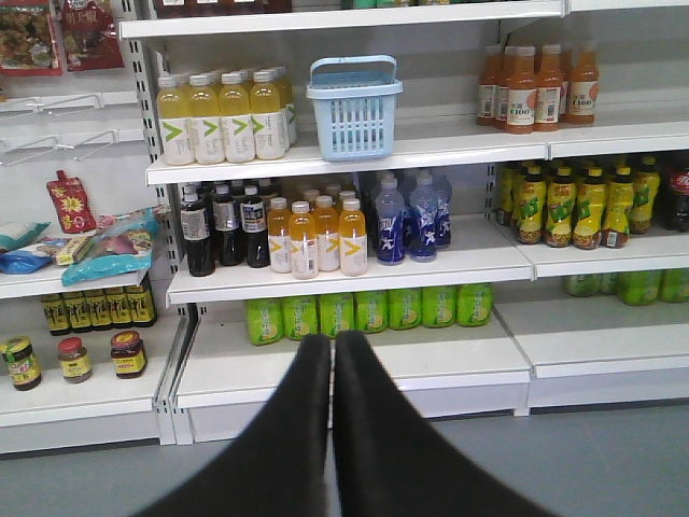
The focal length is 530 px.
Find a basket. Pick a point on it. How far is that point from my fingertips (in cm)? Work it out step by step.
Where the fingertips would meet: at (334, 370), depth ~ 12.0 cm
Basket: at (355, 101), depth ~ 108.0 cm
Ahead = object depth - fingertip depth = 108.0 - 12.0 = 96.0 cm
Right of the fingertips ~ 4.6 cm
Down from the fingertips ~ -30.5 cm
Straight-line distance = sqrt(ahead**2 + right**2 + down**2) = sqrt(96.0**2 + 4.6**2 + (-30.5)**2) = 100.8 cm
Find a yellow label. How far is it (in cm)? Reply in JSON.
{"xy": [78, 366], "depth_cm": 134.0}
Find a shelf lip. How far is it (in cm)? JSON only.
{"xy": [309, 21], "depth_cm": 104.3}
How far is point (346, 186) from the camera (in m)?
1.410
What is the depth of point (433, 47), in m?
1.430
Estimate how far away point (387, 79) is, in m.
1.258
